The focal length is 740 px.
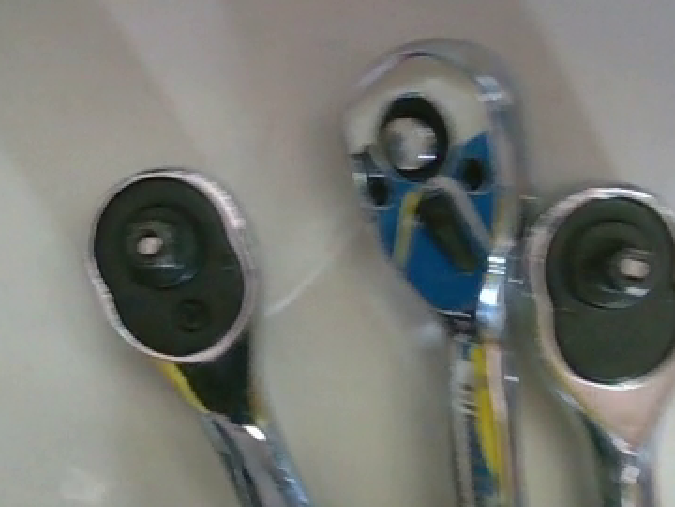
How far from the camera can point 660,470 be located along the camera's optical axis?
138 millimetres

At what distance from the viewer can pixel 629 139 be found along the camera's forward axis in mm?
132

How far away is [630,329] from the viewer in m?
0.120

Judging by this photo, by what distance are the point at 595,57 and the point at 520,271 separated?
4.1 cm

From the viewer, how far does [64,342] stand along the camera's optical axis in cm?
13.2

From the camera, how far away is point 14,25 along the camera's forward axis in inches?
4.98

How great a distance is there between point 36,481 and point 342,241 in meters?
0.073

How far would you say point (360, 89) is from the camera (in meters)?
0.118

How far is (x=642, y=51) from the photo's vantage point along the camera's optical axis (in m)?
0.131

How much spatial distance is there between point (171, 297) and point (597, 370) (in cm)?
7.0

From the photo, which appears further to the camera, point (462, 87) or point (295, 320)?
point (295, 320)

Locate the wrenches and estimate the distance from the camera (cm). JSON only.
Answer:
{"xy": [445, 291], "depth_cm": 11.9}

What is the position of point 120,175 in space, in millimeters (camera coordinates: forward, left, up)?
(129, 38, 14)

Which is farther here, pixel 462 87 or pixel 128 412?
pixel 128 412

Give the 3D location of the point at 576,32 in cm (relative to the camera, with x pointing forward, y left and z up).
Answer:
(13.0, -4.1, 3.8)

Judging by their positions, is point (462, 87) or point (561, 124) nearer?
point (462, 87)

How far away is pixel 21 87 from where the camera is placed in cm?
12.8

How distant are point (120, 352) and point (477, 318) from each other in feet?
0.209
